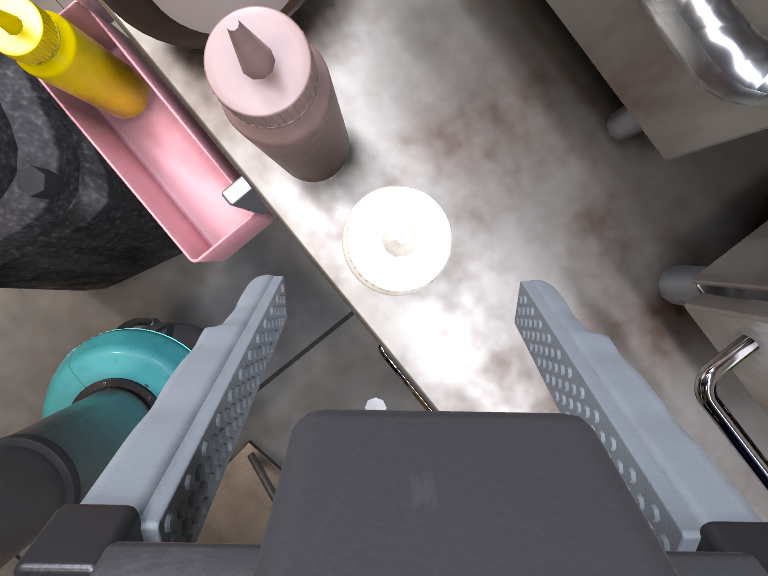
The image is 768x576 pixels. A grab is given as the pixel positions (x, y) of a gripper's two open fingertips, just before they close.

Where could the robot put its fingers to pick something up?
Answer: [[216, 116], [302, 10]]

